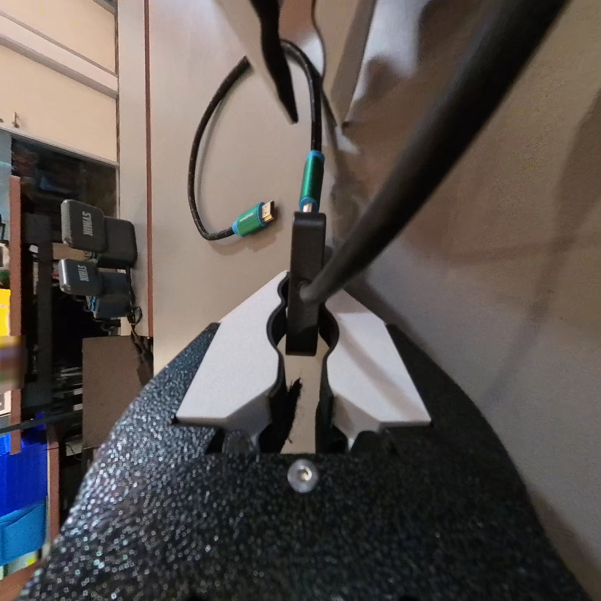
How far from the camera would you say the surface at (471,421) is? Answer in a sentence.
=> The depth is 6.3 centimetres.
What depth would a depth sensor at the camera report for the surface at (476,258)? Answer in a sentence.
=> The surface at (476,258) sits about 10.3 centimetres away.
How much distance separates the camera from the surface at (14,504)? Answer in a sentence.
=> It's 115.0 centimetres away.
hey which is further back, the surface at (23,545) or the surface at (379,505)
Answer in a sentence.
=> The surface at (23,545) is further.
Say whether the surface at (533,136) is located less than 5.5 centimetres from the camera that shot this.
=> No
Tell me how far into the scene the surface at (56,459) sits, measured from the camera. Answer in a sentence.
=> The camera is 116.2 centimetres from the surface at (56,459).
